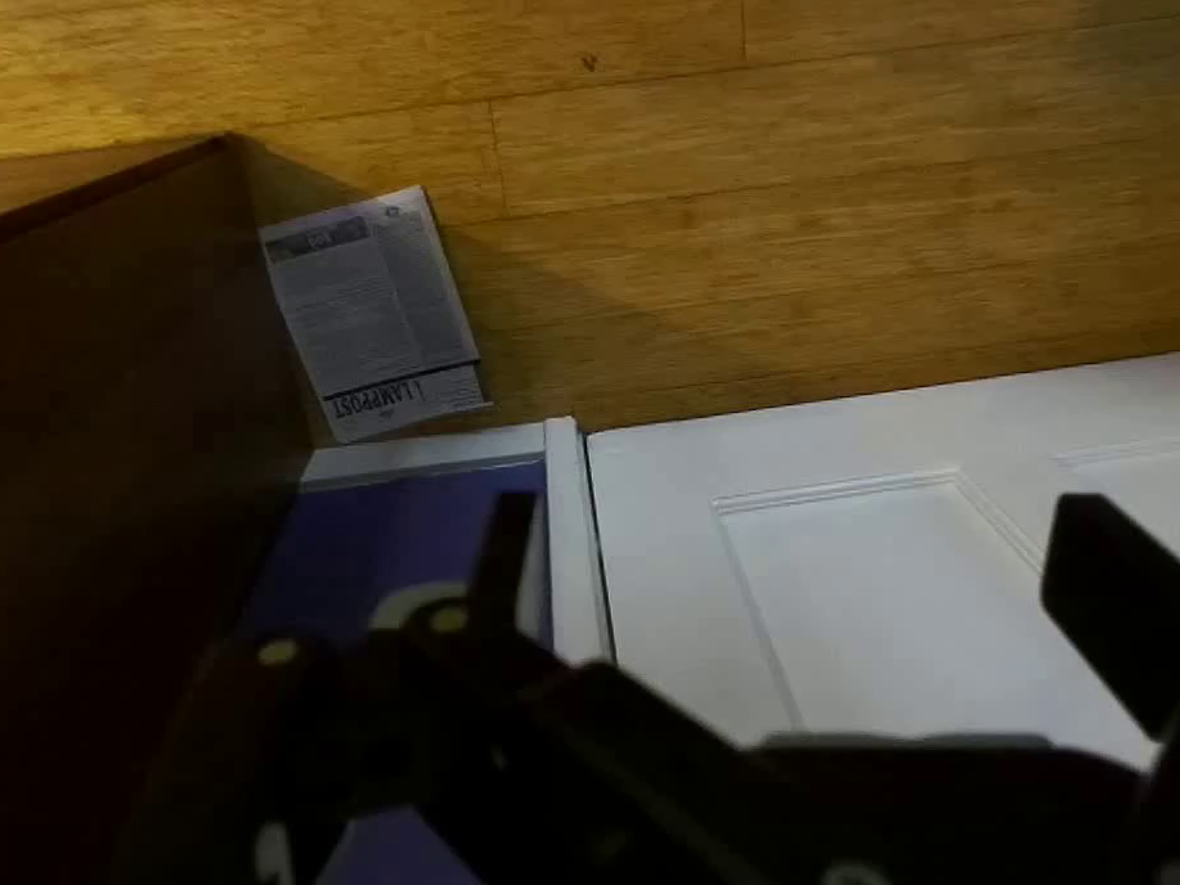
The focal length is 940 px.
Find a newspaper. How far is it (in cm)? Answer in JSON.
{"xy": [376, 319], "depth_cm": 113.2}
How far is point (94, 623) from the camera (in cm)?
64.8
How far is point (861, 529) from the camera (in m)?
0.96
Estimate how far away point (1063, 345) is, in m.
1.24
